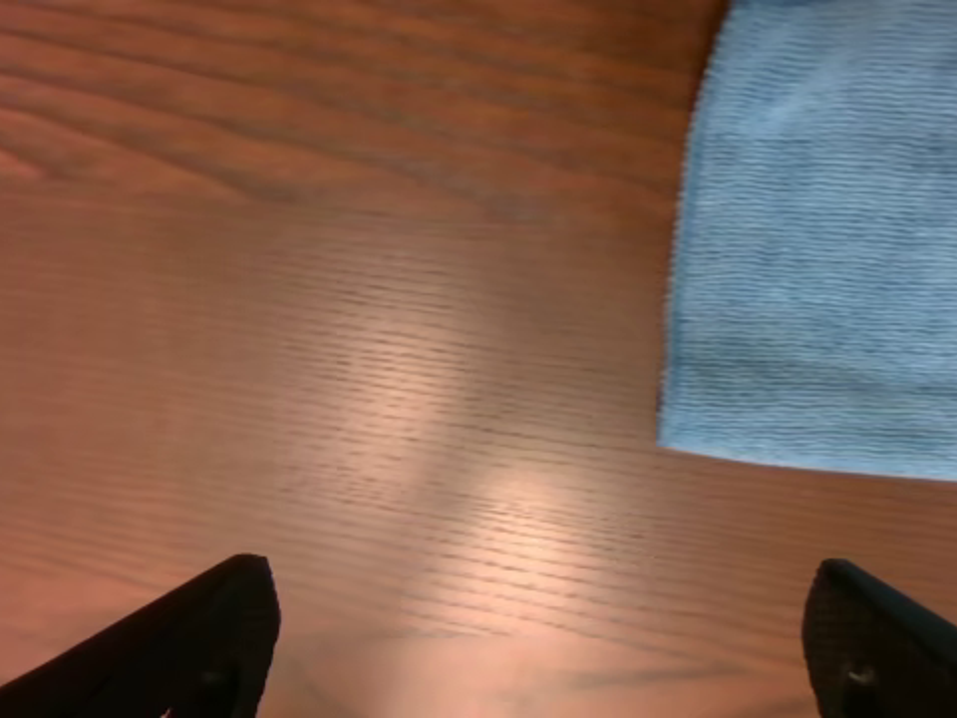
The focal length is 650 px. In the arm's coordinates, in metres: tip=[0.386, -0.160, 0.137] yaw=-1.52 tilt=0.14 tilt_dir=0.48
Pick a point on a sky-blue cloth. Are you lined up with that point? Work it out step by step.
Sky-blue cloth: at (920, 296)
Spot straight below the gripper: (555, 325)
Offset right in the picture ~ 0.122 m
Offset up in the picture ~ 0.015 m
Picture right, in the arm's axes = (cos(yaw), sin(yaw)) = (cos(-1.52), sin(-1.52)) = (0.051, -0.999)
Picture up, in the arm's axes = (-sin(yaw), cos(yaw)) = (0.999, 0.051)
Move = offset right * picture right + offset up * picture up = 0.122 * (0.051, -0.999) + 0.015 * (0.999, 0.051) = (0.021, -0.121) m
Goal = tip + move = (0.386, -0.160) + (0.021, -0.121) = (0.407, -0.281) m
Length of the move = sqrt(0.021**2 + (-0.121)**2) = 0.123 m
Lined up (within 0.02 m)? 0.123 >= 0.02, so no
